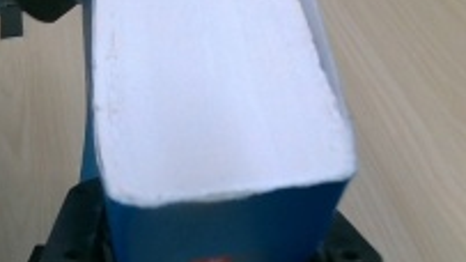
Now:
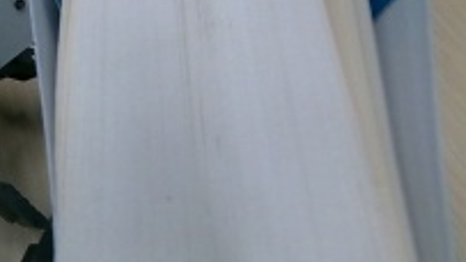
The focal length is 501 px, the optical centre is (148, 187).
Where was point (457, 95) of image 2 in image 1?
[463, 127]
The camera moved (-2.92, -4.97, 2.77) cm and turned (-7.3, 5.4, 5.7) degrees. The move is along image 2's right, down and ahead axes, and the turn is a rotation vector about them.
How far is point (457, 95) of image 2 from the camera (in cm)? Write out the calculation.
Match in image 1: (463, 127)
Lens distortion: small
Corrected for the turn = (463, 127) rotated by (7.3, -5.4, -5.7) degrees = (398, 38)
Shift in x = 398 - 457 = -59 px
Pixels from centre = 398 - 148 = 250 px
Depth = (focal length * move right - pixels from centre * move ahead) / shift = (501 * (-2.92) - 250 * 2.77) / (-59) = (-1462.92 - 692.5) / (-59) = -2155.42 / (-59) = 36.5 cm
